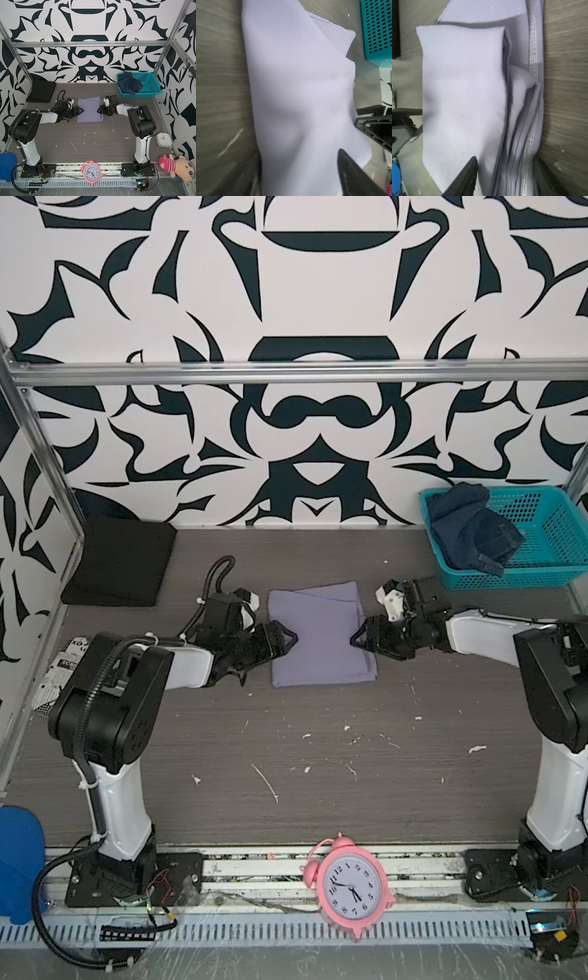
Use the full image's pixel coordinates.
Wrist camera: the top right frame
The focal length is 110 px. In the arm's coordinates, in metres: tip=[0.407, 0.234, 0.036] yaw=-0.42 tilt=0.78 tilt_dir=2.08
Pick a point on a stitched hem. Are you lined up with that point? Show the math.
Stitched hem: at (533, 50)
Going straight down, the gripper lands at: (504, 161)
Gap right in the image ≈ 0.022 m
Gap up in the image ≈ 0.085 m
Image right, in the arm's axes = (cos(yaw), sin(yaw)) = (cos(-0.42), sin(-0.42)) = (0.913, -0.408)
Image up, in the arm's axes = (-sin(yaw), cos(yaw)) = (0.408, 0.913)
Move = gap right · image right + gap up · image up = 0.022 · (0.913, -0.408) + 0.085 · (0.408, 0.913) = (0.055, 0.069) m
Target = tip + move = (0.407, 0.234) + (0.055, 0.069) = (0.462, 0.303) m
Distance to move = √(0.055² + 0.069²) = 0.088 m
Lined up (within 0.02 m)? 0.088 ≥ 0.02, so no
